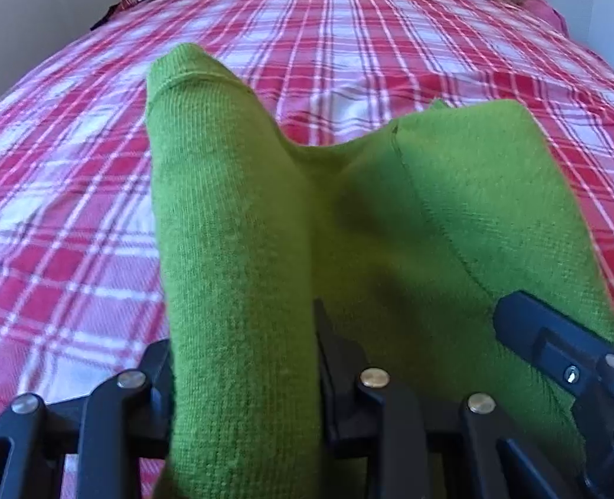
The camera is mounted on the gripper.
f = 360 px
distance from camera to pixel (96, 89) = 0.450m
green knit garment position in the image = (381, 229)
